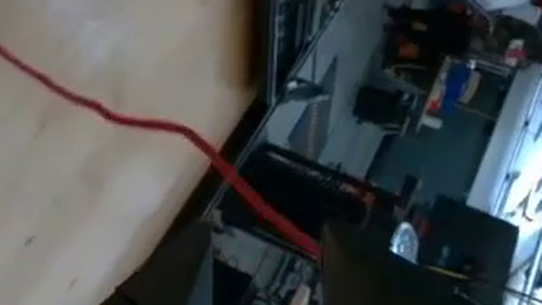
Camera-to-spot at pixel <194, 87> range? 0.388 metres
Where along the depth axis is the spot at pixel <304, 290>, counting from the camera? 2.327 metres
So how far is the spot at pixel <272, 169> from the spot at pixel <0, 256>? 0.781 metres
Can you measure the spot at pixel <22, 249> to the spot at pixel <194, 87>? 0.170 metres
